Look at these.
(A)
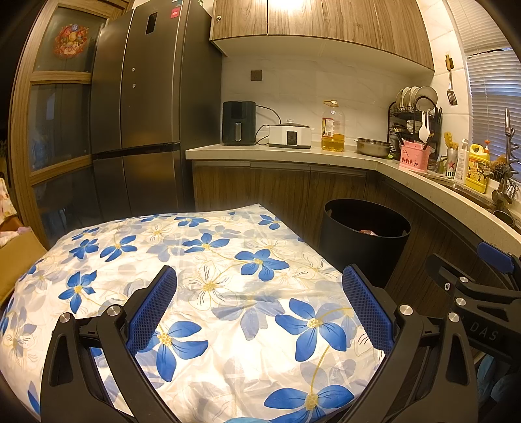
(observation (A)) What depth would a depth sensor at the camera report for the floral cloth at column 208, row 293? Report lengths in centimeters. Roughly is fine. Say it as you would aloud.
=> twenty-nine centimetres
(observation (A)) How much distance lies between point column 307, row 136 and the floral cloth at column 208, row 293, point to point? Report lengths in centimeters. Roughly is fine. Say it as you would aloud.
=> one hundred eight centimetres
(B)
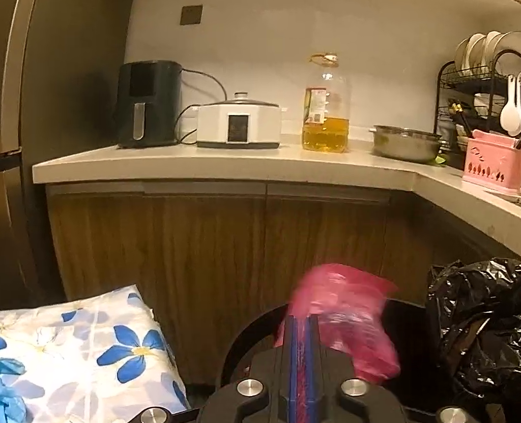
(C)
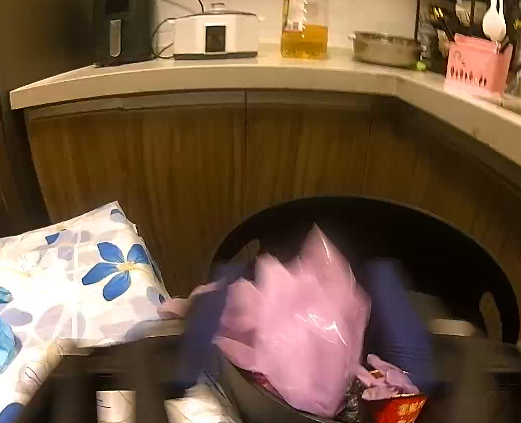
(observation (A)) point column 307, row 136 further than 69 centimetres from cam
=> yes
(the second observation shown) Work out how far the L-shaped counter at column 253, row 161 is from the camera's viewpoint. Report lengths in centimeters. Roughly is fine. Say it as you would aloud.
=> sixty-seven centimetres
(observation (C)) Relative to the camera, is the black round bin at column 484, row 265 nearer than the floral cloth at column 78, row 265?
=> yes
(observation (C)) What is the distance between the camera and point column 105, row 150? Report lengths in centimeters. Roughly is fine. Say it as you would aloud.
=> seventy centimetres
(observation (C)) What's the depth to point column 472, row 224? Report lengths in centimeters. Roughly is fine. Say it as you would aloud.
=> forty-two centimetres
